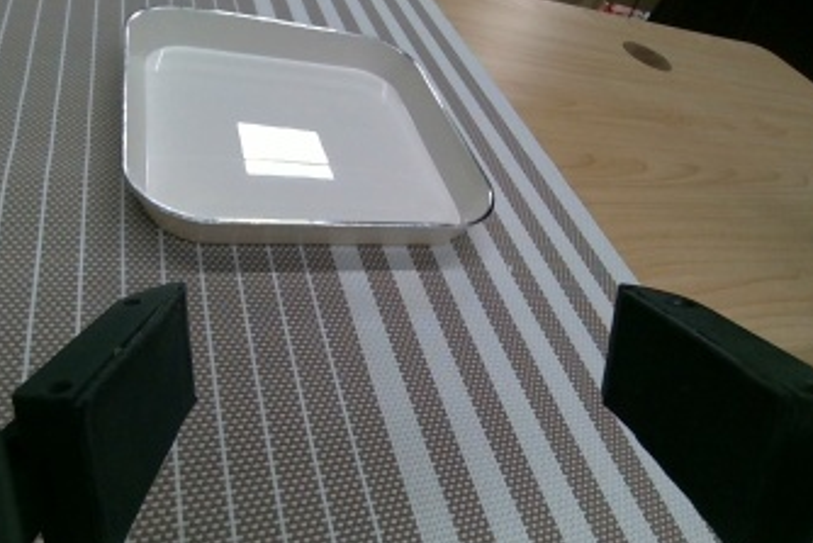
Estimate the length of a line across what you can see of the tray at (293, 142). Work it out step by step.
Real size ≈ 15.1 cm
Edges: (125, 125), (453, 125)
Apparent size = 453 - 125 = 328 px
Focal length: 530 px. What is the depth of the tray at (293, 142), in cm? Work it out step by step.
Distance from the camera = focal length × real size / apparent size = 530 × 15.1 / 328 = 24.4 cm
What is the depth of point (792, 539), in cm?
6.5
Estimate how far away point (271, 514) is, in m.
0.141
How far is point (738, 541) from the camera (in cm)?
6.8
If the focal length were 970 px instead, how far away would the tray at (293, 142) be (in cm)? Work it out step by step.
Distance from the camera = focal length × real size / apparent size = 970 × 15.1 / 328 = 44.7 cm
